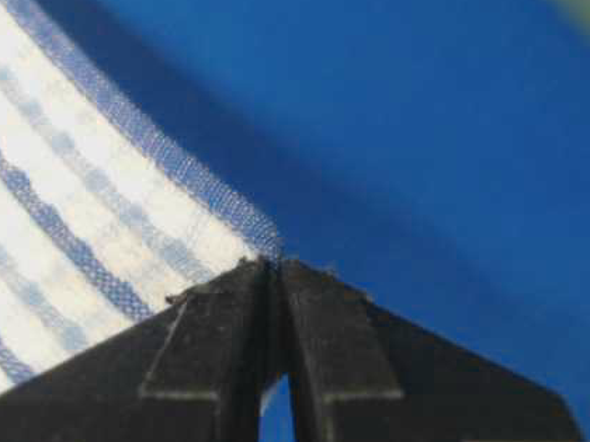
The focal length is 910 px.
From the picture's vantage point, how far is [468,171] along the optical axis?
0.776 feet

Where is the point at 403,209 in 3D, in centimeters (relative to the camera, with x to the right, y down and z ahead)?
(2.7, -0.3, 23.2)

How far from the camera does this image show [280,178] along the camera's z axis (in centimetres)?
23.1

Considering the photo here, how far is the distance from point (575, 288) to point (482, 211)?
0.030 meters

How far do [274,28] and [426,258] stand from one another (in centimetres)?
7.5

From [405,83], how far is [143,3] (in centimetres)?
7.3

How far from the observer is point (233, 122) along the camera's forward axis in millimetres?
236

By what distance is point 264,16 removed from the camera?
0.815ft

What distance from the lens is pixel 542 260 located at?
229 mm

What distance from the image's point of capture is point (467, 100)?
0.243 meters

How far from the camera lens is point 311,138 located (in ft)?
0.776

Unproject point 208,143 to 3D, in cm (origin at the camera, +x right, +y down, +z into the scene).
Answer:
(-2.2, -2.0, 23.3)

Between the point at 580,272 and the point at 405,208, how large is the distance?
46 mm

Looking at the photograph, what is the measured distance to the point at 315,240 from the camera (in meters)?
0.227

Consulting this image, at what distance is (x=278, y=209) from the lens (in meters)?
0.229

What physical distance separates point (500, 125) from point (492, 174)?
0.014 meters

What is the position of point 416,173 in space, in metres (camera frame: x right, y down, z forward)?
(0.031, -0.012, 0.235)

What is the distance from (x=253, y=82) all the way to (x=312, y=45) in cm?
2.0
